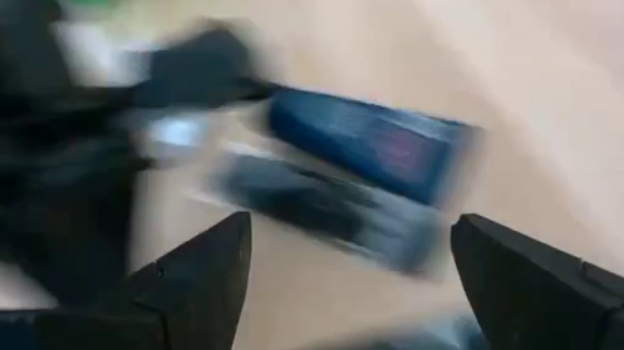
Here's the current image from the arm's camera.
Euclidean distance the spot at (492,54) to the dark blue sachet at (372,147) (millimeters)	86
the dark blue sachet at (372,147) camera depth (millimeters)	183
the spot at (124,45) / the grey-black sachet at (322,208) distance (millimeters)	279
